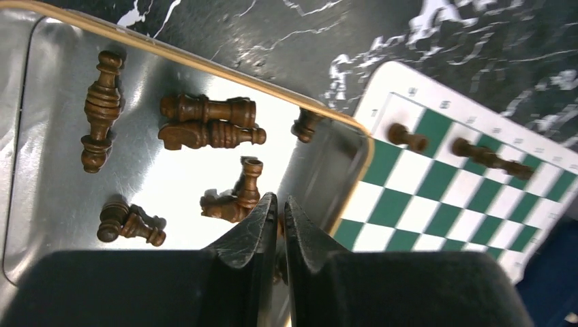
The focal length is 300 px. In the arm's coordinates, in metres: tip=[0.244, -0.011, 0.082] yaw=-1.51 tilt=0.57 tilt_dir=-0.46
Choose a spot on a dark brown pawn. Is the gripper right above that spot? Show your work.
Dark brown pawn: pixel (103, 98)
Where the gripper would land: (253, 161)
Error right in the image: about -0.080 m
Error up in the image: about 0.048 m
Image right, in the arm's axes = (cos(yaw), sin(yaw)) = (cos(-1.51), sin(-1.51)) = (0.061, -0.998)
Image up, in the arm's axes = (-sin(yaw), cos(yaw)) = (0.998, 0.061)
Move = error right * image right + error up * image up = -0.080 * (0.061, -0.998) + 0.048 * (0.998, 0.061) = (0.043, 0.083) m
Target = tip + move = (0.244, -0.011) + (0.043, 0.083) = (0.287, 0.072) m
Length of the move = sqrt(0.043^2 + 0.083^2) = 0.093 m
Lined up (within 0.02 m)? 0.093 >= 0.02, so no
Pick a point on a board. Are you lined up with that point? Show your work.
Board: pixel (432, 202)
Where the gripper would land: (253, 161)
Error right in the image: about 0.174 m
Error up in the image: about -0.066 m
Image right, in the arm's axes = (cos(yaw), sin(yaw)) = (cos(-1.51), sin(-1.51)) = (0.061, -0.998)
Image up, in the arm's axes = (-sin(yaw), cos(yaw)) = (0.998, 0.061)
Move = error right * image right + error up * image up = 0.174 * (0.061, -0.998) + (-0.066) * (0.998, 0.061) = (-0.055, -0.178) m
Target = tip + move = (0.244, -0.011) + (-0.055, -0.178) = (0.189, -0.189) m
Length of the move = sqrt((-0.055)^2 + (-0.178)^2) = 0.186 m
Lined up (within 0.02 m)? 0.186 >= 0.02, so no
